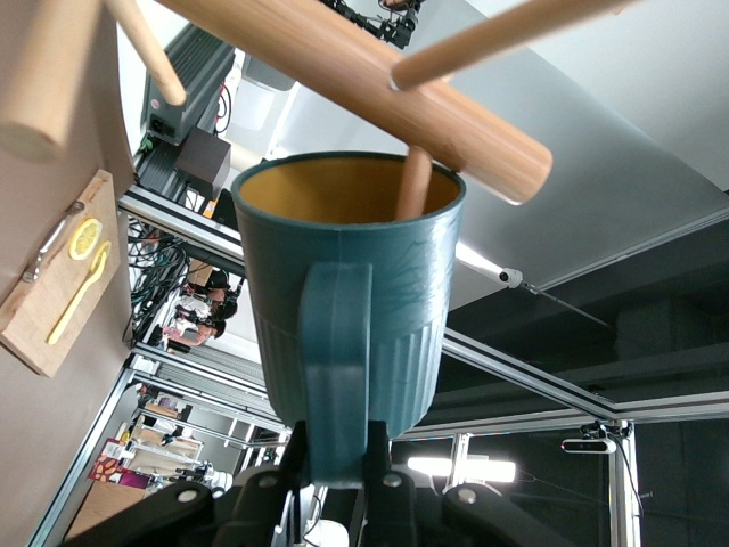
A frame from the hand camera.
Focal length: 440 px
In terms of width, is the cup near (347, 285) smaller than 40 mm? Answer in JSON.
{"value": false}
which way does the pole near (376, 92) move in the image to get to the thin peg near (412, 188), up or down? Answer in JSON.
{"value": "down"}
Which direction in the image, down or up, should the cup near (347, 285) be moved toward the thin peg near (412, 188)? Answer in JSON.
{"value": "up"}
